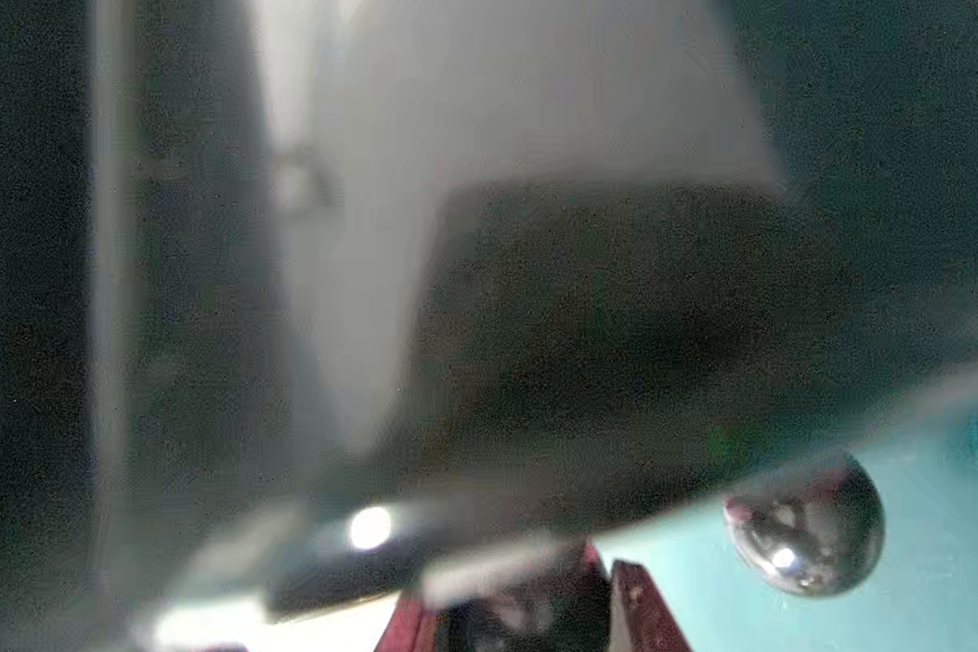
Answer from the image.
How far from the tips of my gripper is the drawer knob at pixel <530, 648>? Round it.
around 1 cm
